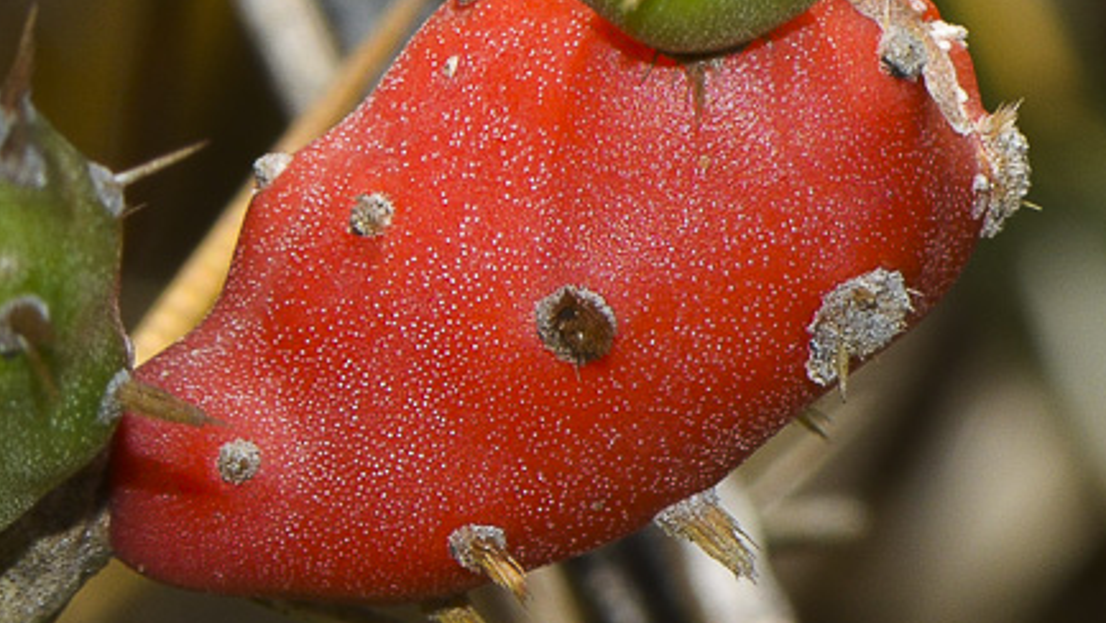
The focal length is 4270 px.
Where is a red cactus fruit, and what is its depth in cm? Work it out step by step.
Position in the image: (555, 284)
Endpoints: (113, 519), (966, 70)
Size in pixels = √((966 - 113)² + (519 - 70)²) = 964 px
True size ≈ 2.1 cm
Distance = focal length · true size / size in pixels = 4270 · 2.1 / 964 = 9.3 cm
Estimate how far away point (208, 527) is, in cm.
9.9
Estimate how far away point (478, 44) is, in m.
0.09
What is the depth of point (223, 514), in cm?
9.9
